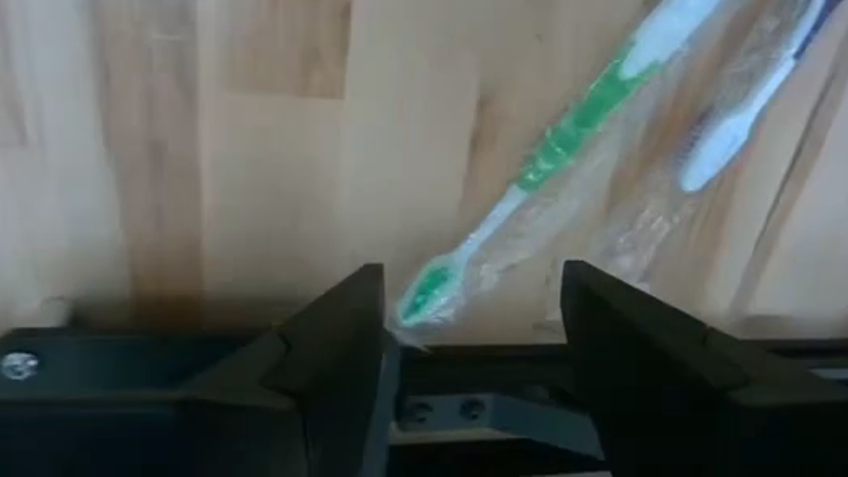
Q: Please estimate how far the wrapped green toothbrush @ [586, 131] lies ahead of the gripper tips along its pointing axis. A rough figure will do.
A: 3 inches
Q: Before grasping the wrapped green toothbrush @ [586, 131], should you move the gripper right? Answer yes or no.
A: Yes
